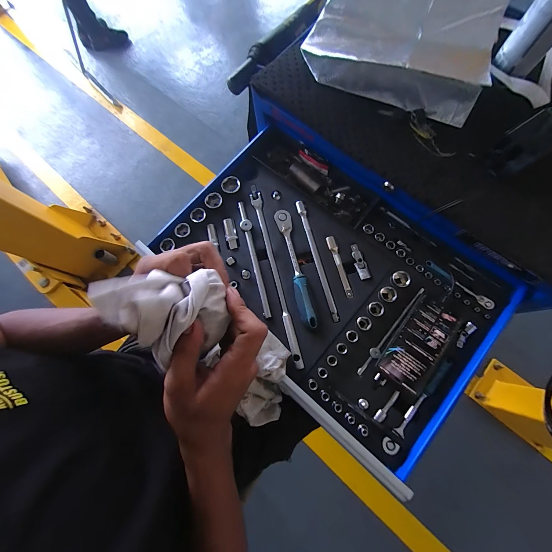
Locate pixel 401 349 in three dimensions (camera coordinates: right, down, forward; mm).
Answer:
(214, 125, 432)

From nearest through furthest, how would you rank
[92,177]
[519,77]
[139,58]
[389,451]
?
[389,451]
[519,77]
[92,177]
[139,58]

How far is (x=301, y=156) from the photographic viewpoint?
0.560 meters

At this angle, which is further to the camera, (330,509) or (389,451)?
(330,509)

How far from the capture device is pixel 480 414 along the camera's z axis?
1.343 metres

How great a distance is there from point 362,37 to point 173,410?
0.720m

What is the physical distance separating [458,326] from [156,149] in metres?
1.858

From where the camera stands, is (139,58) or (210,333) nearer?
(210,333)

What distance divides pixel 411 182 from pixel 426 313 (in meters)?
0.230

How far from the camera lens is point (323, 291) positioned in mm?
479

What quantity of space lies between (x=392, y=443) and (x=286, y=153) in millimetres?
588

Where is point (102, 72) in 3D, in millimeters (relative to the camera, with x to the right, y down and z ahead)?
(-1274, -1494, 1854)

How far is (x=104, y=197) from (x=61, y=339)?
5.356 ft

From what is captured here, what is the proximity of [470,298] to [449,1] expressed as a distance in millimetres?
598

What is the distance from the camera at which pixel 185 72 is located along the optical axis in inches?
72.26

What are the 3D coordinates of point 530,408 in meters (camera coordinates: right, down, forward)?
(1.004, 0.522, 0.996)

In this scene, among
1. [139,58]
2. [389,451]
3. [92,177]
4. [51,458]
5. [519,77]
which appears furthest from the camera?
[139,58]

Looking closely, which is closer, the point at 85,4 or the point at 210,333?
the point at 210,333

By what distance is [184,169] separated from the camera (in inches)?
63.39

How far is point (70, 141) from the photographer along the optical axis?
1.721 meters

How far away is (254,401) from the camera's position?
1.369 feet

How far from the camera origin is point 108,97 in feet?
5.781

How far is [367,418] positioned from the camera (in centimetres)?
40.8
